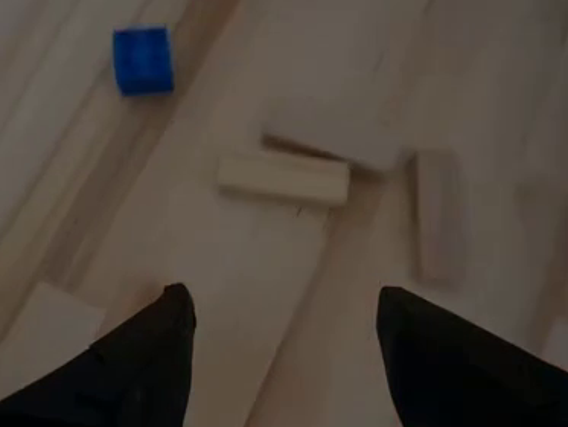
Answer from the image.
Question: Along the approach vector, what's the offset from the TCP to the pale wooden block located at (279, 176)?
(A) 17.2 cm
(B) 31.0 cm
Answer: (A) 17.2 cm

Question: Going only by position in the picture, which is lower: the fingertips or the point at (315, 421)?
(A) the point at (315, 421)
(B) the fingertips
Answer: (A) the point at (315, 421)

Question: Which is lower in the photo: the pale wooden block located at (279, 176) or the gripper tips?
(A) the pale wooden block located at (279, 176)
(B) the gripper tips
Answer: (B) the gripper tips

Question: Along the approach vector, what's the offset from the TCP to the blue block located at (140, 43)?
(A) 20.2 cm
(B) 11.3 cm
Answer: (A) 20.2 cm

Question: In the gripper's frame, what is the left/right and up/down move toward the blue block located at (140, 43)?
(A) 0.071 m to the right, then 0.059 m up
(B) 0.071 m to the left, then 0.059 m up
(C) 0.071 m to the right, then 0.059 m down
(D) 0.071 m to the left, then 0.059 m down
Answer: (B) 0.071 m to the left, then 0.059 m up

